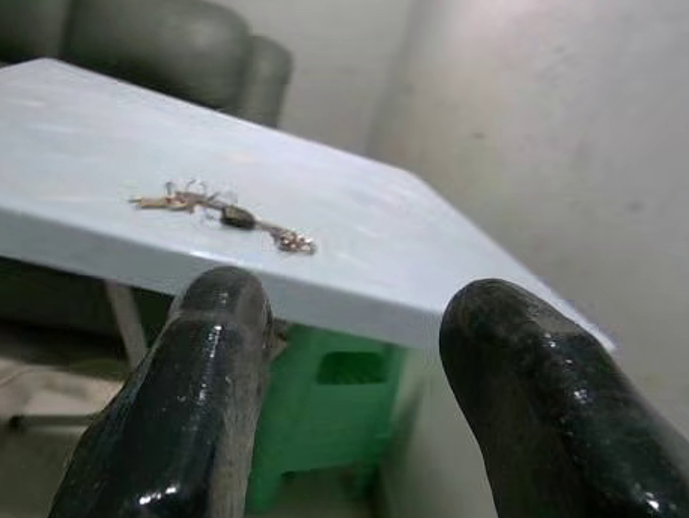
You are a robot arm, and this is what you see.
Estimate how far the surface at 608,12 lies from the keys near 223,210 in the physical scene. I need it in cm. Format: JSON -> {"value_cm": 76}
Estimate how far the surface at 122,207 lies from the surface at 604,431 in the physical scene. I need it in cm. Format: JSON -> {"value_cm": 54}
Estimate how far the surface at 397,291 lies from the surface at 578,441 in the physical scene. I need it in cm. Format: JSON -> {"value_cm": 51}
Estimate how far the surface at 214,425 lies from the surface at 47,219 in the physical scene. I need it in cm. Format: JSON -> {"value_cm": 47}
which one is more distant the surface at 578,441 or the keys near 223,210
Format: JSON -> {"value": "keys near 223,210"}
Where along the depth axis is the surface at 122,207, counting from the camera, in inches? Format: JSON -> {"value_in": 22}
